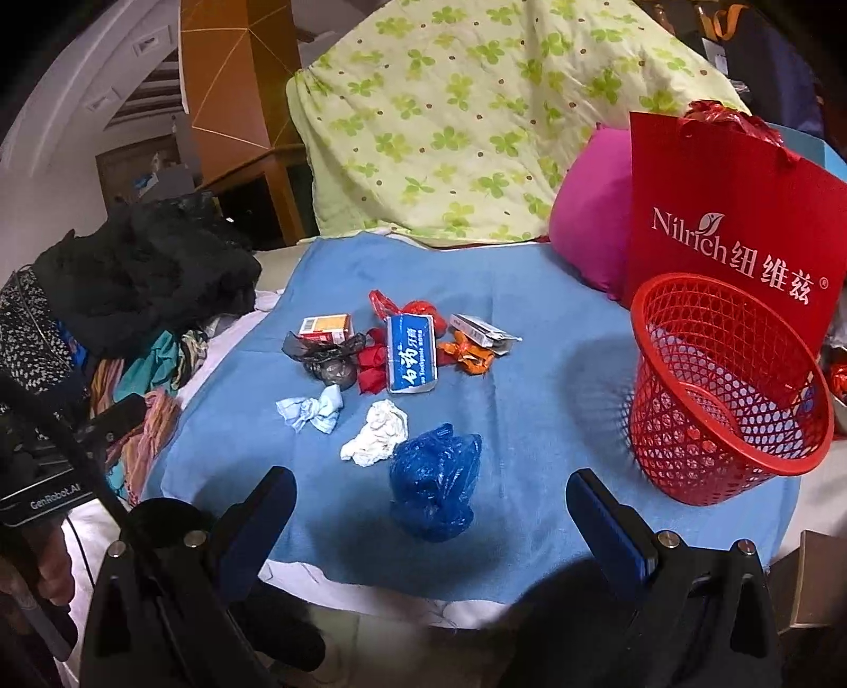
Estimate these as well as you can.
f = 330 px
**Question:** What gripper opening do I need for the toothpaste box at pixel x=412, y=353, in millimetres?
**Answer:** 56

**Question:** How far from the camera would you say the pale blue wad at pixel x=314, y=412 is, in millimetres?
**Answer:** 370

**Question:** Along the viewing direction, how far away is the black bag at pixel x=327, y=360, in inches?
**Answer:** 16.2

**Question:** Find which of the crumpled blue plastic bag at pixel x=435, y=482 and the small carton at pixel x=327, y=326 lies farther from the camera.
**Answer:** small carton

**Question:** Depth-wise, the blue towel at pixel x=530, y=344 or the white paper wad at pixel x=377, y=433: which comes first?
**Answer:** white paper wad

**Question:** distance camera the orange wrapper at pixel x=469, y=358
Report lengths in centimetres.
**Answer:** 39.4

